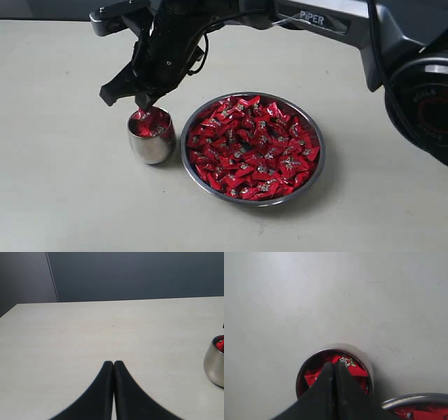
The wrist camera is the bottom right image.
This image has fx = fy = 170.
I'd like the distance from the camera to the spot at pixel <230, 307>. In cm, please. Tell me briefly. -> Close to 26.3 centimetres.
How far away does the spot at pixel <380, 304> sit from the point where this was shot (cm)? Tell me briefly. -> I'd estimate 22.6 centimetres.
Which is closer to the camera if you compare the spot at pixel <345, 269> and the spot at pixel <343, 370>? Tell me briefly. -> Going with the spot at pixel <343, 370>.
